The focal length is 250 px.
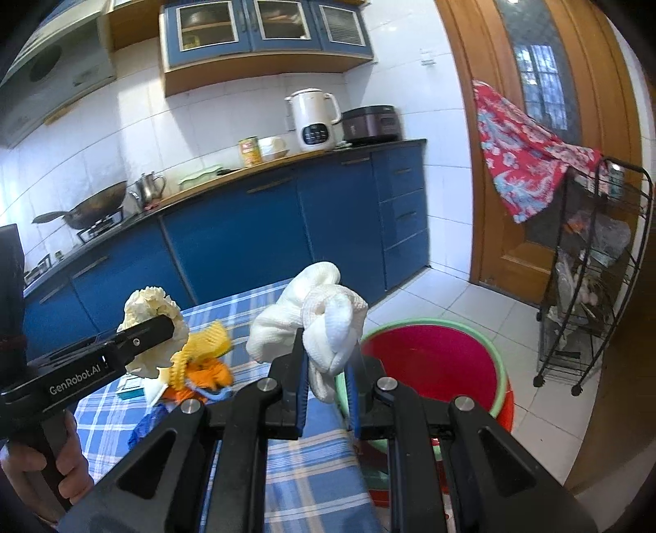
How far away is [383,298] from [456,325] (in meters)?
0.963

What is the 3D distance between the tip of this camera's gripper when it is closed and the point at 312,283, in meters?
0.032

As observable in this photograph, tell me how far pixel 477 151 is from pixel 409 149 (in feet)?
1.163

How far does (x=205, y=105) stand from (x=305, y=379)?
1377 mm

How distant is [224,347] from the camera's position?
1.297 ft

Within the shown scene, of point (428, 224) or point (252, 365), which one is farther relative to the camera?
point (428, 224)

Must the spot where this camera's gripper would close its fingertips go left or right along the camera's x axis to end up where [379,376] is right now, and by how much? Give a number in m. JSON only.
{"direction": "right", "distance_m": 0.017}

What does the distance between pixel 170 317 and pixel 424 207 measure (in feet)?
4.560

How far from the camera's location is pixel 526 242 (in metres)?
0.914

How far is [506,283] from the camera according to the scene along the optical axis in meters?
1.089

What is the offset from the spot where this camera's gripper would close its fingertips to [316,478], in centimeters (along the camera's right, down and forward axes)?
(-1.1, 17.9, 6.7)

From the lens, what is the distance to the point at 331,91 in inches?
51.44

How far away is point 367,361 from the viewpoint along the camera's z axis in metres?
0.091

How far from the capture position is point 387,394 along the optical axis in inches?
2.84

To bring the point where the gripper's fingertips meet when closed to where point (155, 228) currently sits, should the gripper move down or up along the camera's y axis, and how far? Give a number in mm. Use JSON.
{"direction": "up", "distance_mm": 167}

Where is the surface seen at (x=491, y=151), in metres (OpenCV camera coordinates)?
(0.720, -0.520, 0.829)

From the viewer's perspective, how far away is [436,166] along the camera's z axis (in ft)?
3.829

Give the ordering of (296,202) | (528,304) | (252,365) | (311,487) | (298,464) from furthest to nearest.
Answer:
(528,304)
(296,202)
(252,365)
(298,464)
(311,487)

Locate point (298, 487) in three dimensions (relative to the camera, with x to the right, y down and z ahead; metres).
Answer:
(-0.029, 0.224, 0.188)

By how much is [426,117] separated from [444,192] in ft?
1.365

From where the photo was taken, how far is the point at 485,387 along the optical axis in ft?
1.020

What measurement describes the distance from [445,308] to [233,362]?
1104 millimetres

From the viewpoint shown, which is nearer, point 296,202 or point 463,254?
point 296,202

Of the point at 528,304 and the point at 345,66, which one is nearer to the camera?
the point at 528,304

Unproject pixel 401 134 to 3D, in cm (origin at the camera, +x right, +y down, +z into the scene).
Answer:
(42.6, -77.4, 122.9)

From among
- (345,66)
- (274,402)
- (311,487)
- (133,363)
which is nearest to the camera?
(274,402)

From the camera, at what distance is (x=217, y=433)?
6.1 cm
